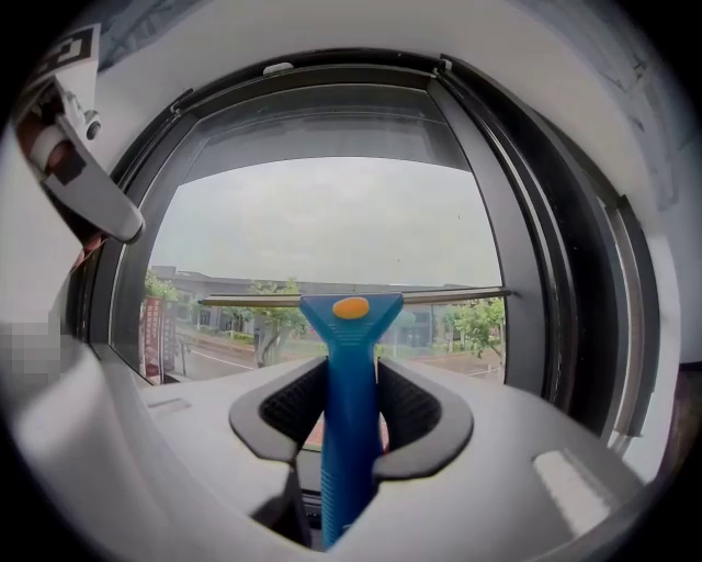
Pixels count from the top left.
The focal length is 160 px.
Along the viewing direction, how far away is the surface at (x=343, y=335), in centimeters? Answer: Roughly 10.5 cm.
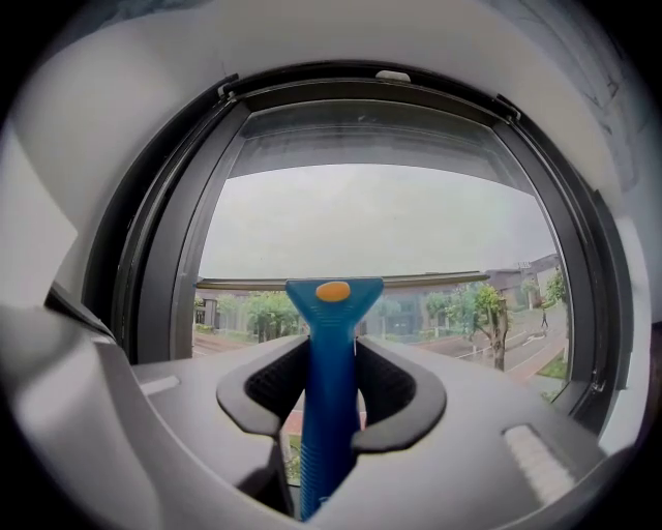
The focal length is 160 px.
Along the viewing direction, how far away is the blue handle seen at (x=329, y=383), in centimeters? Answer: Roughly 7.8 cm.
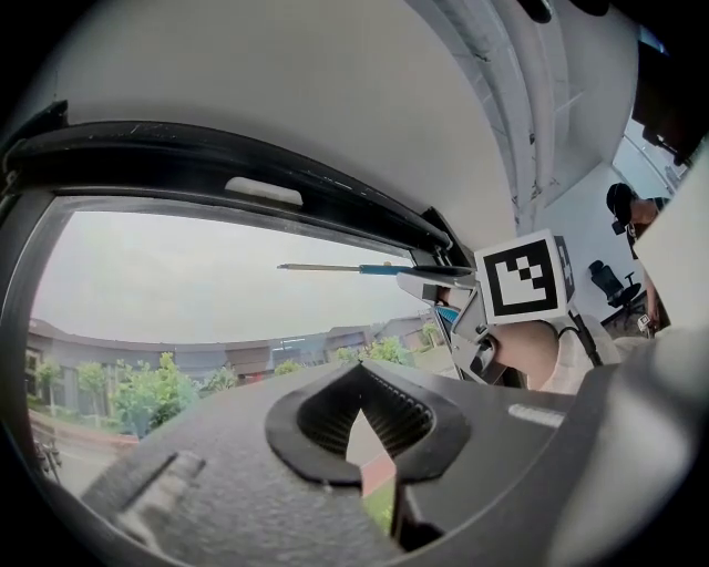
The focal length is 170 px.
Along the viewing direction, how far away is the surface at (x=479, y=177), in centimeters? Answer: Roughly 37.1 cm.
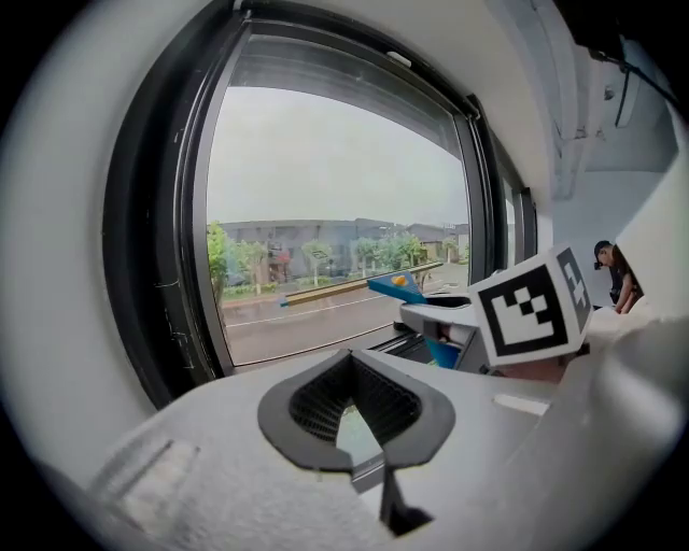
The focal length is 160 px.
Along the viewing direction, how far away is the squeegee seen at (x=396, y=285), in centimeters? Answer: Roughly 22.5 cm.
